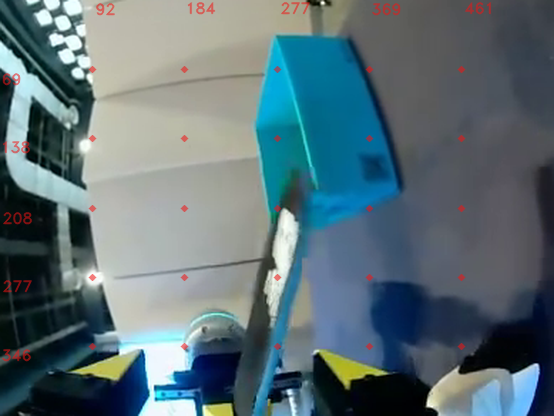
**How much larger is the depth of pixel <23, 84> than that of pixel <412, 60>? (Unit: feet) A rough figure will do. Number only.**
11

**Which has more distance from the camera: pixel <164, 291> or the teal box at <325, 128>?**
pixel <164, 291>

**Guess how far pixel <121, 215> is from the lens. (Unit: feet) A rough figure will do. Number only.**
6

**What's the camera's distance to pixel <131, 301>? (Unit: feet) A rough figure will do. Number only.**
6

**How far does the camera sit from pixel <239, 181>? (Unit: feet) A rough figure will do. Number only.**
6

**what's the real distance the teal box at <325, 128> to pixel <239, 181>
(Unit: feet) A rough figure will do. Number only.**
5

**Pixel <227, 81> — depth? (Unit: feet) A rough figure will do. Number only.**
7

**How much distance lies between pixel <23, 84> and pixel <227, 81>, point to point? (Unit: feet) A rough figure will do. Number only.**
15

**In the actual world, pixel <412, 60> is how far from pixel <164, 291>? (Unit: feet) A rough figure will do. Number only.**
6

